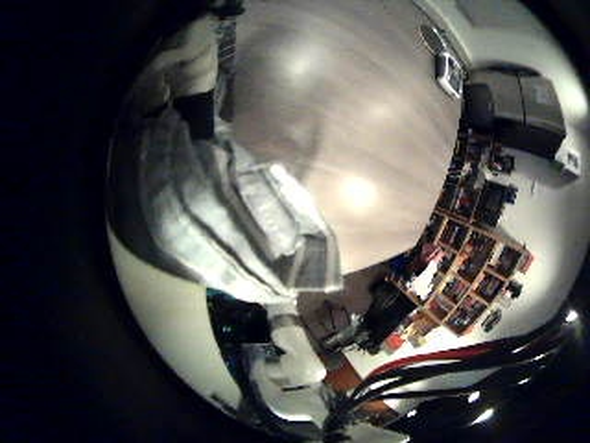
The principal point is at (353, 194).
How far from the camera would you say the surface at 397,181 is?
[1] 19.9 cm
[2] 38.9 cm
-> 2
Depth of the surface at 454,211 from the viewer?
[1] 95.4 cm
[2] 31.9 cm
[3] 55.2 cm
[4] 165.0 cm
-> 4
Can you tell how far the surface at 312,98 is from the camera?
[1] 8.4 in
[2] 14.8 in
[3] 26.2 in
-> 1
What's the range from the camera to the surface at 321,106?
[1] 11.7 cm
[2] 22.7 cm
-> 2
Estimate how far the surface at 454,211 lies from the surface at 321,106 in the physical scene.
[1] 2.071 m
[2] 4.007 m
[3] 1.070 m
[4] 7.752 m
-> 1
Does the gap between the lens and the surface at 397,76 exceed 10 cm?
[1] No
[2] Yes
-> 2
